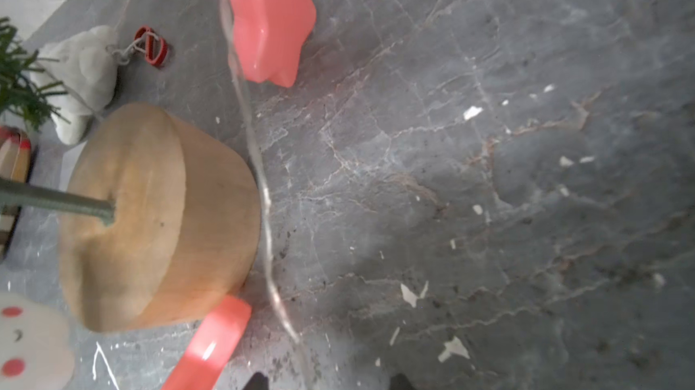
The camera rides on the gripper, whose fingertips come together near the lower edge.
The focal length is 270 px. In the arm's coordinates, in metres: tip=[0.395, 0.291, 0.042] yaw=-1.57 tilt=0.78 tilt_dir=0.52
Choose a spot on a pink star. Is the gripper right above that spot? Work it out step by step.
Pink star: at (266, 7)
Where the gripper would land: (360, 366)
Offset right in the picture ≈ -0.028 m
Offset up in the picture ≈ 0.148 m
Picture right, in the arm's axes = (cos(yaw), sin(yaw)) = (cos(-1.57), sin(-1.57)) = (0.001, -1.000)
Picture up, in the arm's axes = (-sin(yaw), cos(yaw)) = (1.000, 0.001)
Move = offset right × picture right + offset up × picture up = -0.028 × (0.001, -1.000) + 0.148 × (1.000, 0.001) = (0.148, 0.028) m
Target = tip + move = (0.395, 0.291) + (0.148, 0.028) = (0.543, 0.319) m
Distance to move = √(0.148² + 0.028²) = 0.151 m
Lined up (within 0.02 m)? 0.151 ≥ 0.02, so no
